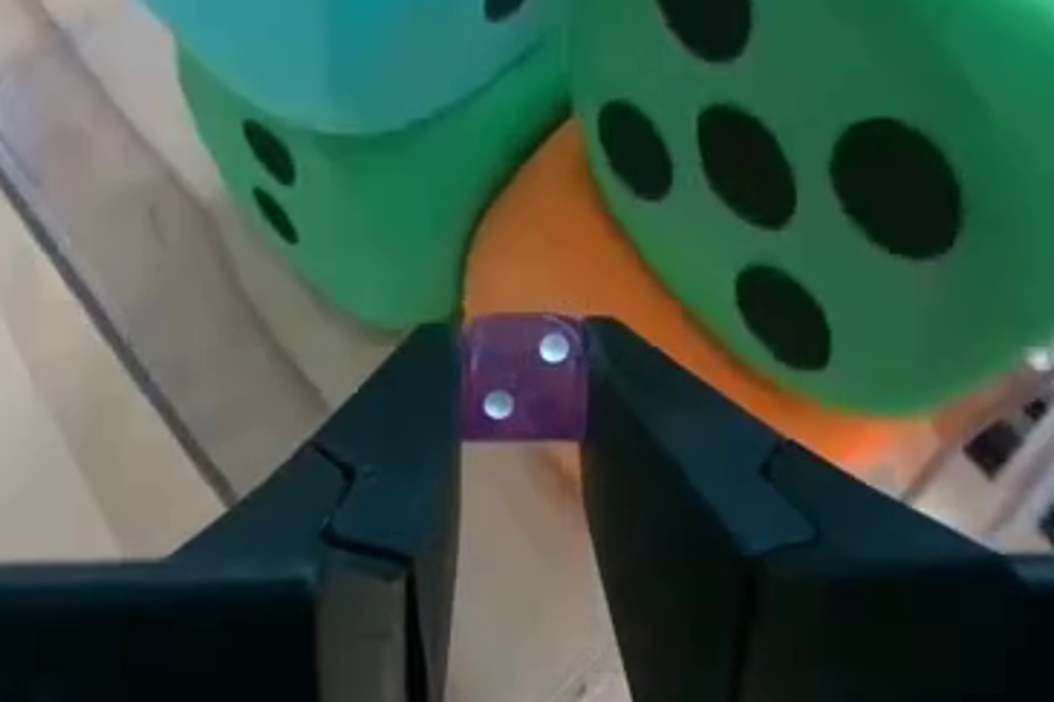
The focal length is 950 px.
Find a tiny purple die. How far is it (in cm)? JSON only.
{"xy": [524, 382], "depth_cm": 10.0}
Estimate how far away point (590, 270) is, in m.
0.17
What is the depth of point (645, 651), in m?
0.09
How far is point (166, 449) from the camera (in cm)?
22.3
